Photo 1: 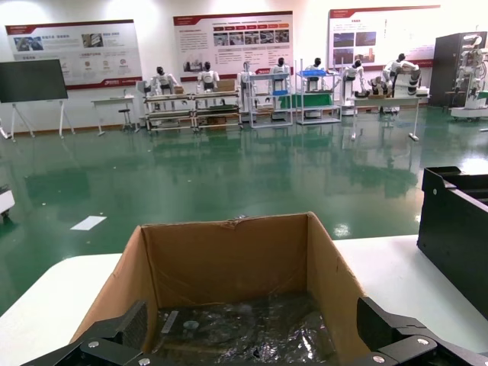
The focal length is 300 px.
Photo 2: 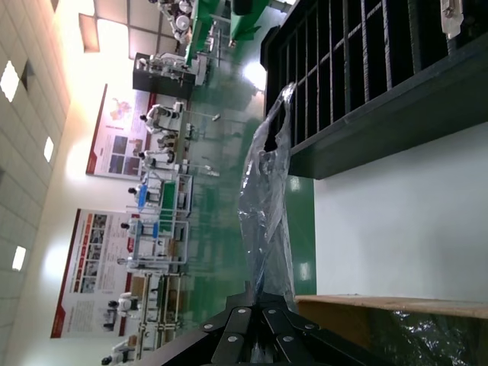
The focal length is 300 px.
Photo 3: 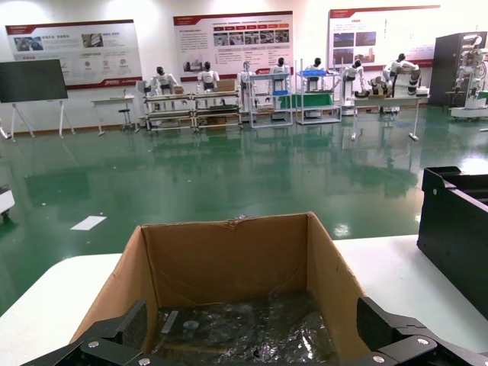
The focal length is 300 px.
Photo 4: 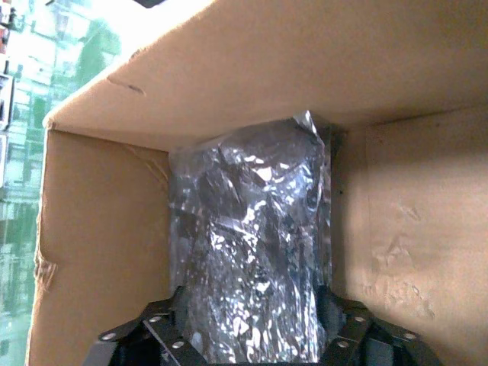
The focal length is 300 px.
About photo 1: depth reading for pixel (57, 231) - 2.44 m
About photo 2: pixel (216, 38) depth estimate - 6.29 m
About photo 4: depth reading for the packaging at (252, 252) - 0.22 m
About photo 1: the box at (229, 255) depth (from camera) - 0.43 m
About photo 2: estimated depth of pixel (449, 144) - 0.41 m
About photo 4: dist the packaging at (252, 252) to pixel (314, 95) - 0.12 m
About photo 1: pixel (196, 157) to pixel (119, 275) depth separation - 4.08 m
